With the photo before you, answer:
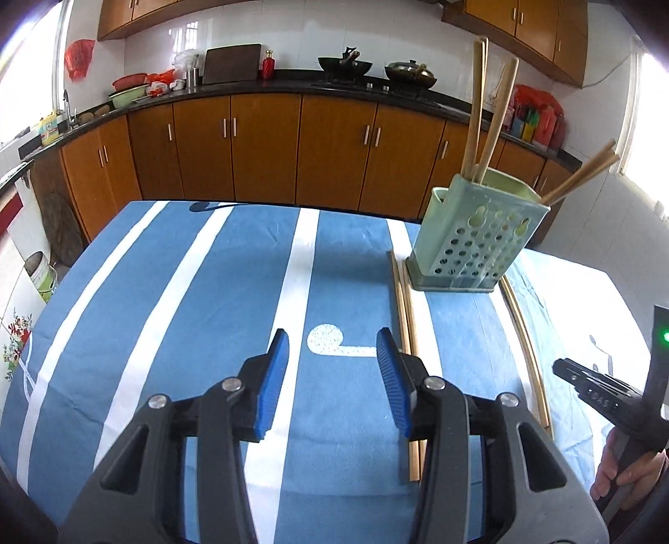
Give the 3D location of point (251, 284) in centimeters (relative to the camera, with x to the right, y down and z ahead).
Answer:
(-8.6, 1.2, 25.9)

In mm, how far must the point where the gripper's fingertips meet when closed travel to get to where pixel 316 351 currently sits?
92

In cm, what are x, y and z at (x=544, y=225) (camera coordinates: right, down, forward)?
(161.0, -36.0, 144.9)

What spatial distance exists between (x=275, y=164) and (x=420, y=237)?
123.5 cm

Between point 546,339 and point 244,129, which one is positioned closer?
point 546,339

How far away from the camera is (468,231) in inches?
8.85

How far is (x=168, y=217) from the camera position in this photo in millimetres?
328

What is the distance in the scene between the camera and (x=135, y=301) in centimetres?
21.7

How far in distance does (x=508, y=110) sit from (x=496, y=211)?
1967 millimetres

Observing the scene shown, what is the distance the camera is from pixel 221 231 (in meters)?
0.316

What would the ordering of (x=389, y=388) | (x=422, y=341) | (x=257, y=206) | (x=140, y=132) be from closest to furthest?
(x=389, y=388) < (x=422, y=341) < (x=257, y=206) < (x=140, y=132)

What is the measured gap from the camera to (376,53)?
122.9cm

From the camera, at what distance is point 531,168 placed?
117.2 centimetres

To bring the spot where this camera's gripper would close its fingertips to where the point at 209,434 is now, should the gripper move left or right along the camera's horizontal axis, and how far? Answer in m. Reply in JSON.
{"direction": "left", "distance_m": 0.033}

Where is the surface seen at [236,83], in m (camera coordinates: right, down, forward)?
(-0.613, -1.191, 1.204)

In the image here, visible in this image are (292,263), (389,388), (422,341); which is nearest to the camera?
(389,388)

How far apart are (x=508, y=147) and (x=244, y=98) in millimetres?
1487

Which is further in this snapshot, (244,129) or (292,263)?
(244,129)

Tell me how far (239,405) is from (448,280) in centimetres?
26.8

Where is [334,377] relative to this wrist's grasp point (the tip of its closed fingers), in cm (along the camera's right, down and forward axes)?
(0.1, 5.1, 6.9)

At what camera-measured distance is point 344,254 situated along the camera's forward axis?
1.024ft

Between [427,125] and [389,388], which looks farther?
[427,125]

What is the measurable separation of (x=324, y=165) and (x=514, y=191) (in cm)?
119.8

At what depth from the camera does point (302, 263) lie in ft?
0.958

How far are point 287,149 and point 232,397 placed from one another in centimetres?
137.4

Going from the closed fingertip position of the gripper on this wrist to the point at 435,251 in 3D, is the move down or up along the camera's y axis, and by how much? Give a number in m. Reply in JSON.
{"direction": "up", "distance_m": 0.057}

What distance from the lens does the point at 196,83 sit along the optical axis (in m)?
1.272
